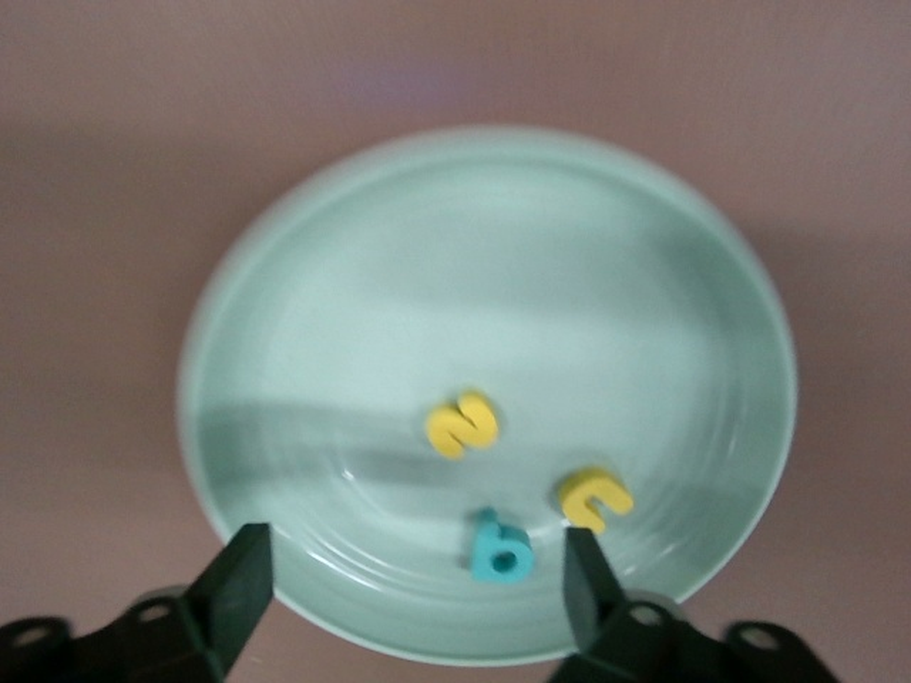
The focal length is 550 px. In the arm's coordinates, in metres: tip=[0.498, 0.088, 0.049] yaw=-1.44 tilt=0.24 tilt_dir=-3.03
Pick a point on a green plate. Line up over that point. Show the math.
Green plate: pixel (535, 269)
Spot straight below the gripper: (429, 458)
Gap right in the picture: about 0.037 m
Gap up in the picture: about 0.073 m
Picture right, in the arm's axes = (cos(yaw), sin(yaw)) = (cos(-1.44), sin(-1.44)) = (0.130, -0.991)
Picture up, in the arm's axes = (-sin(yaw), cos(yaw)) = (0.991, 0.130)
Move = gap right * picture right + gap up * picture up = 0.037 * (0.130, -0.991) + 0.073 * (0.991, 0.130) = (0.077, -0.027) m
Goal = tip + move = (0.498, 0.088) + (0.077, -0.027) = (0.575, 0.061) m
Distance to move = sqrt(0.077^2 + (-0.027)^2) = 0.082 m
Lined up before the move (within 0.02 m)? 0.082 >= 0.02, so no
